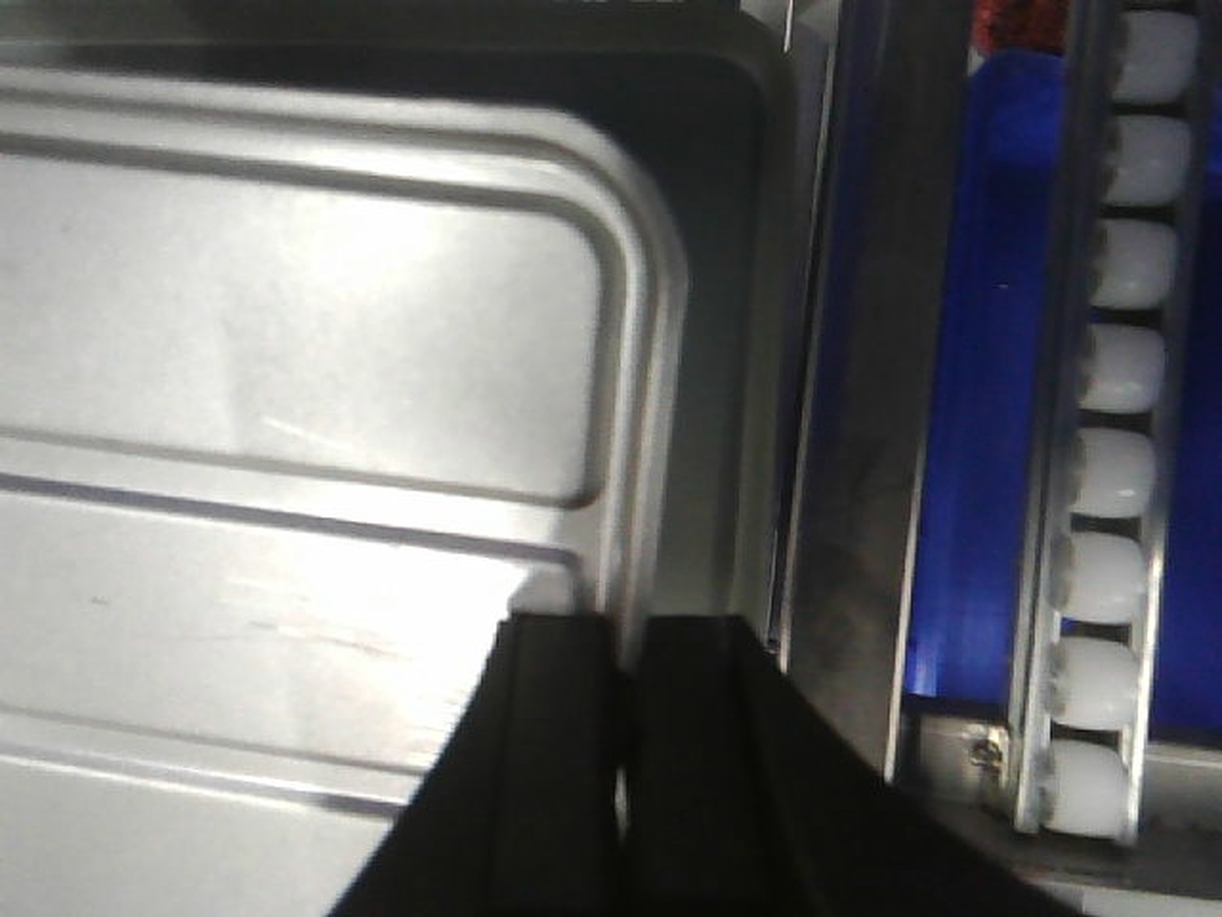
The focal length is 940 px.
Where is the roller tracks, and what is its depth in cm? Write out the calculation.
Position in the image: (1117, 480)
Opposite edges: (1037, 411), (1175, 425)
Size in the image = √((1175 − 1037)² + (425 − 411)²) = 139 px
Real size ≈ 4.1 cm
Distance = focal length × real size ÷ size in the image = 940 × 4.1 ÷ 139 = 27.7 cm
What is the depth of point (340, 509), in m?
0.130
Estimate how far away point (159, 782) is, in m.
0.143
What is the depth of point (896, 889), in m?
0.063
